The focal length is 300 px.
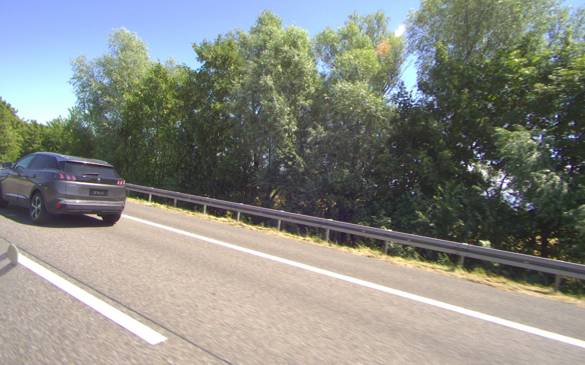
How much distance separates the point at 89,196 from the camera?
6.23 metres

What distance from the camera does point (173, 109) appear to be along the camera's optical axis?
19.1 meters

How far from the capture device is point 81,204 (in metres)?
6.16

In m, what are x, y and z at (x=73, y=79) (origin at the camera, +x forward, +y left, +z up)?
(21.28, 15.60, 7.58)

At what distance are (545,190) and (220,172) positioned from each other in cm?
1410

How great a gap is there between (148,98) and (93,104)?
6.36 metres

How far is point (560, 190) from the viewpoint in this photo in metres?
9.19

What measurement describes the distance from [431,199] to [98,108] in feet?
79.4

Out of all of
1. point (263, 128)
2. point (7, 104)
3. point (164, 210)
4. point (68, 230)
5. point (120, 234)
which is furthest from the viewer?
point (7, 104)

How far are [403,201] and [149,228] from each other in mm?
9580

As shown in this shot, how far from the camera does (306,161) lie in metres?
15.0

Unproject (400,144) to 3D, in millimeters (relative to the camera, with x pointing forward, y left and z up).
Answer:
(13478, -4762, 2021)

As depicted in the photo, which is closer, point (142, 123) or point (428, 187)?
point (428, 187)

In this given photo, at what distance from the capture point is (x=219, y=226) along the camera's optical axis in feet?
35.0

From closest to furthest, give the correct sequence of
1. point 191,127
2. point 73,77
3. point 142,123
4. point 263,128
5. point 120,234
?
point 120,234 < point 263,128 < point 191,127 < point 142,123 < point 73,77

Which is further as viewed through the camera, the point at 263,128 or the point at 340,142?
the point at 263,128

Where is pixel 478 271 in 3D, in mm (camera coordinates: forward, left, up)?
(8208, -5033, -2128)

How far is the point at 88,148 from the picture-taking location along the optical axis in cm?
2438

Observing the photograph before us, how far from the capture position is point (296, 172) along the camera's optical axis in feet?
48.1

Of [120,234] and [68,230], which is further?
[120,234]

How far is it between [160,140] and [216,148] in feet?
15.5

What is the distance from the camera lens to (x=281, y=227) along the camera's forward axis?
517 inches

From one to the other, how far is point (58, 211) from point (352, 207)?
381 inches
